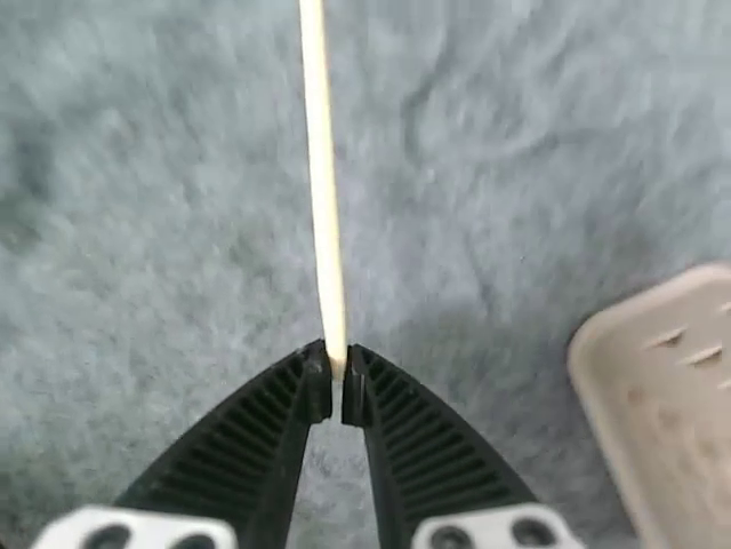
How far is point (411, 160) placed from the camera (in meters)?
0.175

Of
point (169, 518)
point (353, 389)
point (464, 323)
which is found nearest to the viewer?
point (169, 518)

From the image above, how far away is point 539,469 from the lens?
0.208 m

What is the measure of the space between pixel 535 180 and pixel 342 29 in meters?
0.083

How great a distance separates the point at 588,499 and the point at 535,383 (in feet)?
0.194

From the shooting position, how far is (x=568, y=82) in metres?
0.177

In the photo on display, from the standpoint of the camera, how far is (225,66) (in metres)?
0.160

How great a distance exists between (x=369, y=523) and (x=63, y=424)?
0.377 feet

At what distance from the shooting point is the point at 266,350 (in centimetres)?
18.1

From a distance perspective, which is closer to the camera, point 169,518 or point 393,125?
point 169,518

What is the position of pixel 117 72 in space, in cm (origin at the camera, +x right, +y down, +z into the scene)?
(-7.2, -5.8, 15.5)

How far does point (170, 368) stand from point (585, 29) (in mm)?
181

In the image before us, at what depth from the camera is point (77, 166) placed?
0.161m

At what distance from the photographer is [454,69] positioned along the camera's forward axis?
170 millimetres

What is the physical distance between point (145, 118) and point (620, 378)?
6.67 inches

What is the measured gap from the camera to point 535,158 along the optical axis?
0.181 meters

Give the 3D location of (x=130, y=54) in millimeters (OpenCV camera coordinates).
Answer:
(-68, -64, 155)

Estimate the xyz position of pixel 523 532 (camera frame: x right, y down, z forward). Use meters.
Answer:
(0.023, 0.037, 0.074)

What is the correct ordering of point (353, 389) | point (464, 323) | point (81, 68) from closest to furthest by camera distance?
point (353, 389)
point (81, 68)
point (464, 323)

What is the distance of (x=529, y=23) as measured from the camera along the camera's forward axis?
171 mm

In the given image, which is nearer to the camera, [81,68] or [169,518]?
[169,518]

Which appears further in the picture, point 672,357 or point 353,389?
point 672,357

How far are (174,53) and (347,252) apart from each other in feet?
0.267
